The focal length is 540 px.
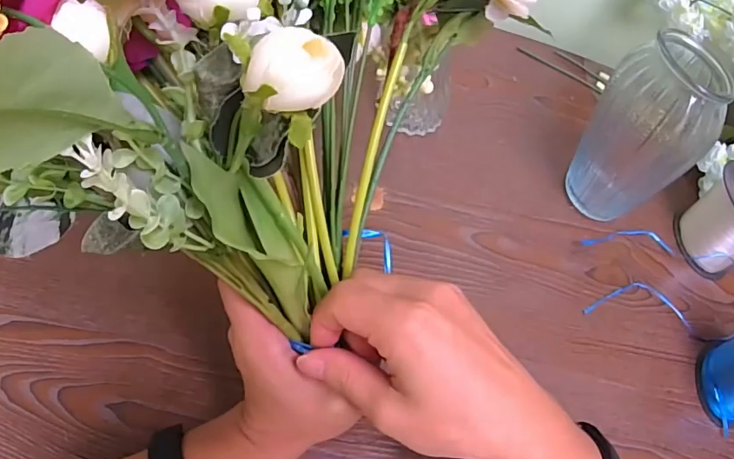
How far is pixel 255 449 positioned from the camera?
28.2 centimetres

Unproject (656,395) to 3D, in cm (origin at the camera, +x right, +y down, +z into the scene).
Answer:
(26.6, 13.7, 41.5)

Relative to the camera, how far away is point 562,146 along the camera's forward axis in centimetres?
54.6

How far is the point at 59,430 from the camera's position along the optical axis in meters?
0.32

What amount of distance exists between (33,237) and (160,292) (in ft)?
0.67

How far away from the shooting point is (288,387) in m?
0.26

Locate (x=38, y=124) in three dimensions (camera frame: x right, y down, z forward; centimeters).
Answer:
(-8.7, -3.1, 12.4)

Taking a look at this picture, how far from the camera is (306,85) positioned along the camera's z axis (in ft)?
0.46

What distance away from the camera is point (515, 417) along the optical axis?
0.717 feet

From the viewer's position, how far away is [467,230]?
1.528 ft

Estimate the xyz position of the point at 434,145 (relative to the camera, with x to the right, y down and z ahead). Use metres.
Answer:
(0.065, -0.081, 0.512)

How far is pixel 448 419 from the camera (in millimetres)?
216

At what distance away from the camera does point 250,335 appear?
258 millimetres
